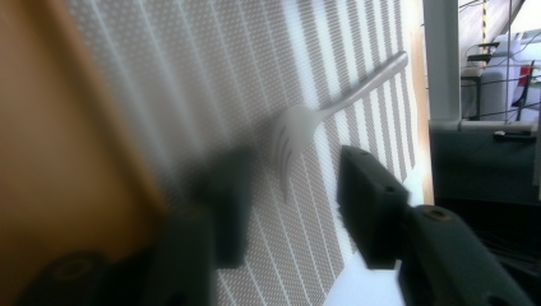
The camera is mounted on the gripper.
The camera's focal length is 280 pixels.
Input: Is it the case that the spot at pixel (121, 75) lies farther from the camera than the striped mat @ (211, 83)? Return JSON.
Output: {"result": false}
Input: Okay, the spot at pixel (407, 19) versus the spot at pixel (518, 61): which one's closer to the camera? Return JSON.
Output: {"result": "spot at pixel (407, 19)"}
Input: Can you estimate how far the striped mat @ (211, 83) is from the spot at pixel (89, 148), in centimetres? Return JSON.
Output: {"result_cm": 4.4}
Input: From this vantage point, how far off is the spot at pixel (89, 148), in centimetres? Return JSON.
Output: {"result_cm": 7.0}
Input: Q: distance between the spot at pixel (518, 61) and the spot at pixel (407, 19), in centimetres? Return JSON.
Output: {"result_cm": 331.3}
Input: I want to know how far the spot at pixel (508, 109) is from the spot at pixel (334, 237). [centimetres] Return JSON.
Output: {"result_cm": 325.1}
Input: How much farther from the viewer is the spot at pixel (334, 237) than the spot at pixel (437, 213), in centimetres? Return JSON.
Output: {"result_cm": 10.7}
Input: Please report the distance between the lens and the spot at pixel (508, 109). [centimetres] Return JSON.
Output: {"result_cm": 255.0}
